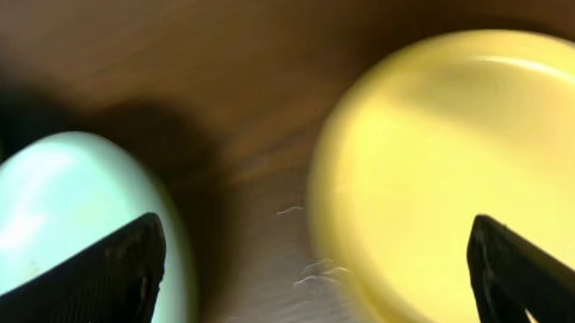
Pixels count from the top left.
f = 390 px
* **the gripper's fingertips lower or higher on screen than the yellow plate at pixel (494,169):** lower
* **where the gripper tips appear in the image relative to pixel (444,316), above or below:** above
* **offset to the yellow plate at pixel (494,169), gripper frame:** 10.3 centimeters to the right; 5.2 centimeters down; 11.4 centimeters forward
